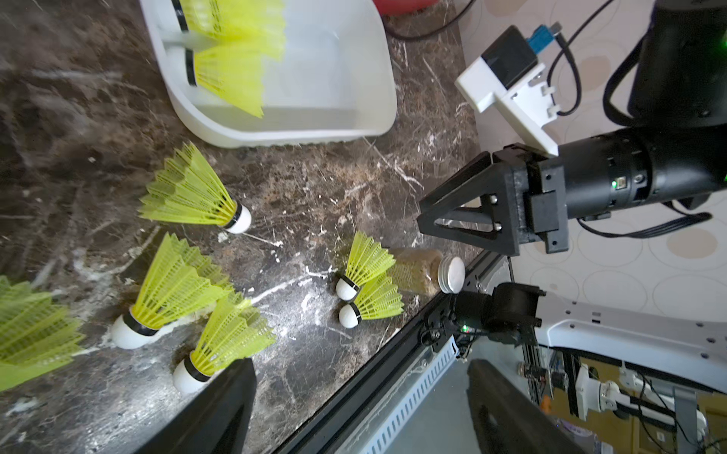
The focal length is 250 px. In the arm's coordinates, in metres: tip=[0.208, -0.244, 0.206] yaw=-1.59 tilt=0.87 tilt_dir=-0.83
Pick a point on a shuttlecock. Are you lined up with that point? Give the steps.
Shuttlecock: pixel (369, 259)
Going straight down, the gripper lands at: (226, 297)
Error right in the picture ~ 0.149 m
Error up in the picture ~ 0.032 m
Picture right, in the arm's axes = (cos(yaw), sin(yaw)) = (cos(-1.59), sin(-1.59)) = (-0.019, -1.000)
Picture up, in the arm's axes = (-sin(yaw), cos(yaw)) = (1.000, -0.019)
Move = error right * picture right + error up * picture up = 0.149 * (-0.019, -1.000) + 0.032 * (1.000, -0.019) = (0.029, -0.150) m
Goal = tip + move = (0.208, -0.244) + (0.029, -0.150) = (0.237, -0.394) m
Distance to move = sqrt(0.029**2 + (-0.150)**2) = 0.153 m
Lined up (within 0.02 m)? 0.153 >= 0.02, so no
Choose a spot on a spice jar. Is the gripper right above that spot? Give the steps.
Spice jar: pixel (425, 271)
Going straight down, the gripper lands at: (226, 297)
Error right in the picture ~ 0.206 m
Error up in the picture ~ 0.017 m
Picture right, in the arm's axes = (cos(yaw), sin(yaw)) = (cos(-1.59), sin(-1.59)) = (-0.019, -1.000)
Picture up, in the arm's axes = (-sin(yaw), cos(yaw)) = (1.000, -0.019)
Move = error right * picture right + error up * picture up = 0.206 * (-0.019, -1.000) + 0.017 * (1.000, -0.019) = (0.013, -0.206) m
Goal = tip + move = (0.208, -0.244) + (0.013, -0.206) = (0.221, -0.450) m
Distance to move = sqrt(0.013**2 + (-0.206)**2) = 0.206 m
Lined up (within 0.02 m)? 0.206 >= 0.02, so no
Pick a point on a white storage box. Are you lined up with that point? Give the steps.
White storage box: pixel (329, 97)
Going straight down, the gripper lands at: (226, 297)
Error right in the picture ~ 0.114 m
Error up in the picture ~ 0.230 m
Picture right, in the arm's axes = (cos(yaw), sin(yaw)) = (cos(-1.59), sin(-1.59)) = (-0.019, -1.000)
Picture up, in the arm's axes = (-sin(yaw), cos(yaw)) = (1.000, -0.019)
Move = error right * picture right + error up * picture up = 0.114 * (-0.019, -1.000) + 0.230 * (1.000, -0.019) = (0.228, -0.118) m
Goal = tip + move = (0.208, -0.244) + (0.228, -0.118) = (0.436, -0.362) m
Distance to move = sqrt(0.228**2 + (-0.118)**2) = 0.257 m
Lined up (within 0.02 m)? 0.257 >= 0.02, so no
